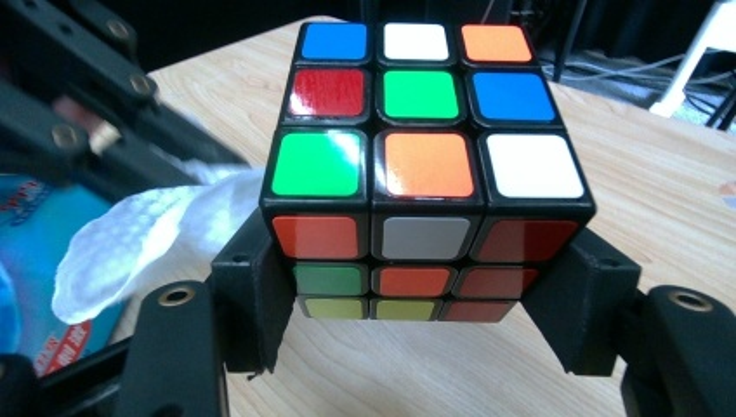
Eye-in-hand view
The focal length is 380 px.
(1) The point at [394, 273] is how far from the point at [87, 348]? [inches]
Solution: Looks like 6.9 in.
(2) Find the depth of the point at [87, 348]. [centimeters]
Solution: About 17.5 cm.
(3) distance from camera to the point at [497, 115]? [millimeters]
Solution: I'd say 68 mm.
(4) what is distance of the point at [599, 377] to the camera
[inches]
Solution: Roughly 6.8 in from the viewpoint.
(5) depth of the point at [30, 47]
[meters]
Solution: 0.110 m or so.
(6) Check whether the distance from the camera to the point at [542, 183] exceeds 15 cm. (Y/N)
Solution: N
